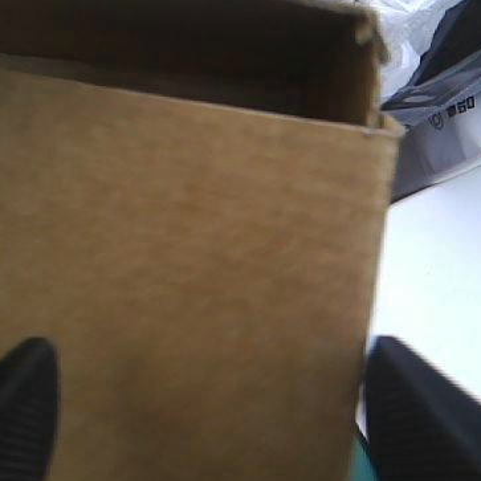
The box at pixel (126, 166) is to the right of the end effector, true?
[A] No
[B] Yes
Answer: A
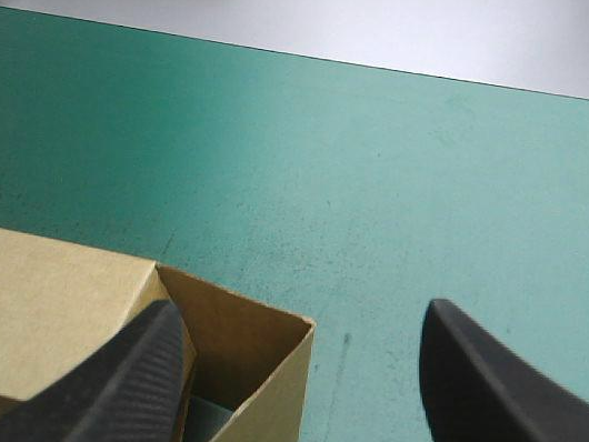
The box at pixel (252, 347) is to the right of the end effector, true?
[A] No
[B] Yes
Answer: A
